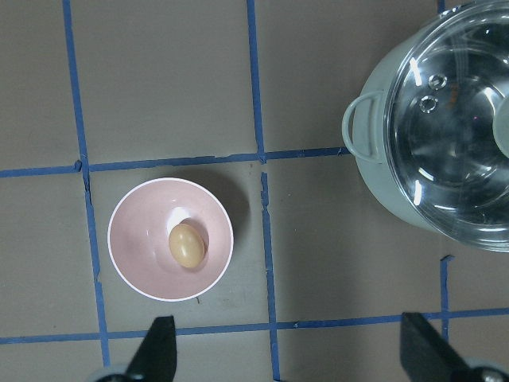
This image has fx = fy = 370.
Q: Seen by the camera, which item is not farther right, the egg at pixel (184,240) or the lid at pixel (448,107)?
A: The egg.
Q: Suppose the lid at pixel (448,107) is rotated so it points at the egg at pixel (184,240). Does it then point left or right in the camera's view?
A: Left.
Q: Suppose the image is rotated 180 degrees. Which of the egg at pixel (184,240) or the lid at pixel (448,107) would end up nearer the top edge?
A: The egg.
